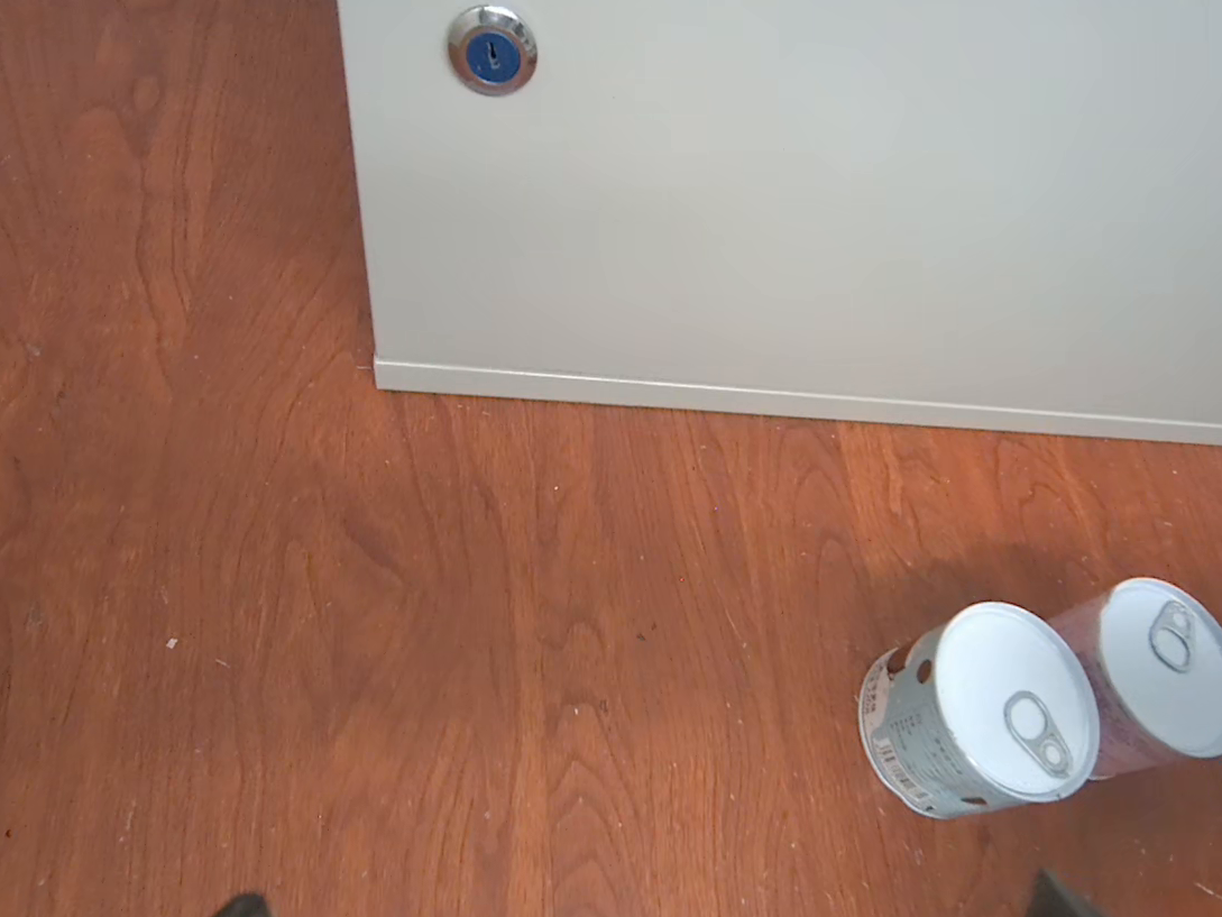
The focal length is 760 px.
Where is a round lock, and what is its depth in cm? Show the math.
Position in the image: (487, 36)
Edges: (448, 50), (535, 50)
Apparent size = 535 - 448 = 87 px
Physical size ~ 2.5 cm
Depth = focal length * physical size / apparent size = 760 * 2.5 / 87 = 21.8 cm
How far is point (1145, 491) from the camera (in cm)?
46.3
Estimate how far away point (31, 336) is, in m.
0.334
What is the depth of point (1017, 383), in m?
0.415
